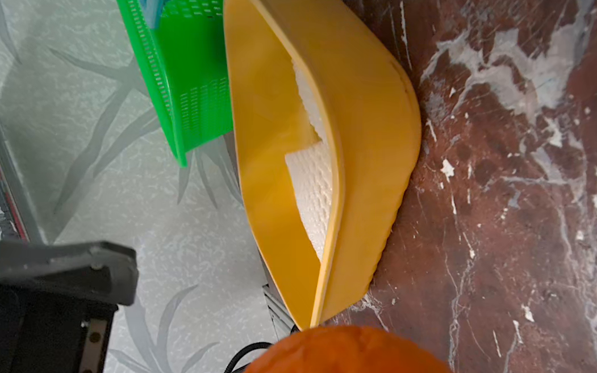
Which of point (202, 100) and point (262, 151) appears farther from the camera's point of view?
point (202, 100)

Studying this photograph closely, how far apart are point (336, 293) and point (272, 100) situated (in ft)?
0.522

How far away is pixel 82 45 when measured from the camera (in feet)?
2.440

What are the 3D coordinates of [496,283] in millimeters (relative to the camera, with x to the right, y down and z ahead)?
(107, 48, 189)

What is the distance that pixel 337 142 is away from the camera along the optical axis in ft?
0.584

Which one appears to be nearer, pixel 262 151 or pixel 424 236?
pixel 424 236

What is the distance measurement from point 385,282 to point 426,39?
17.9 cm

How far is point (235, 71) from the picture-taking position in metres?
0.309

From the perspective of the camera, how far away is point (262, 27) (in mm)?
287

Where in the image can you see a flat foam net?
[315, 189]

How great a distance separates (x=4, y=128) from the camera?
0.709 m

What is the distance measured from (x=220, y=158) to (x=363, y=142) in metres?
0.653

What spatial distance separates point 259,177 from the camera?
39.0 cm

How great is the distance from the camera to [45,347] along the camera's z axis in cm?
21.1

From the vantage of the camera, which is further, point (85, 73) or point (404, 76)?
point (85, 73)

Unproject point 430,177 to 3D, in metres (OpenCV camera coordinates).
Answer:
(0.079, -0.005, 0.220)

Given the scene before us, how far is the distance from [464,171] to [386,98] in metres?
0.054

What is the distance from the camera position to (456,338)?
0.233 metres
